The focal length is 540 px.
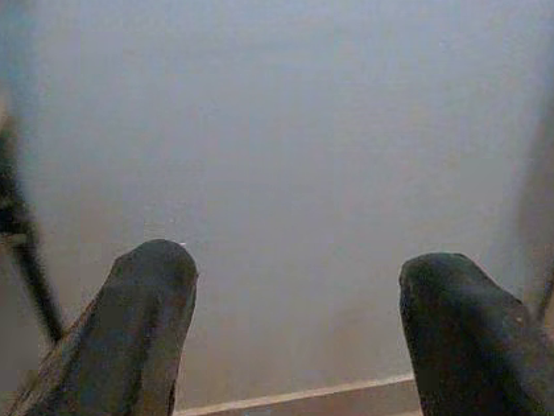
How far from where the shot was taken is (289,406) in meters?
0.888

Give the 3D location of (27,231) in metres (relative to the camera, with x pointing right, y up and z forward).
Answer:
(-0.290, -0.027, 0.609)

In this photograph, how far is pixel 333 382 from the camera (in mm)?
901

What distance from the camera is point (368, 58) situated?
626 millimetres

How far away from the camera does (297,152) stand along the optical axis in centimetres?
67.3

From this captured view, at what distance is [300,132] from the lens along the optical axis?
2.163ft

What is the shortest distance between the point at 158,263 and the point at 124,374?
2.8 centimetres

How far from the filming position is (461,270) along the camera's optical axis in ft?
0.288

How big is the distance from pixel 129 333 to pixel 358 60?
0.598 meters

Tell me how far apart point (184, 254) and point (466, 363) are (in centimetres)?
5.1

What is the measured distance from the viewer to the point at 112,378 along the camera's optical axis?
6.1 centimetres

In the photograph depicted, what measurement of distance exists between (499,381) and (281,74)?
57.9 cm

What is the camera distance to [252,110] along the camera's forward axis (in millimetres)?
633

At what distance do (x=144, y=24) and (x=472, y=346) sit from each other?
21.88 inches

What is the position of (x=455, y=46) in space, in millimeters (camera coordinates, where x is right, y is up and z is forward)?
(208, 188, 639)

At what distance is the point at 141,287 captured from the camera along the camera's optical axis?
0.254 feet

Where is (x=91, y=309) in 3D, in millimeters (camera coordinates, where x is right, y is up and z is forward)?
(-26, -14, 73)
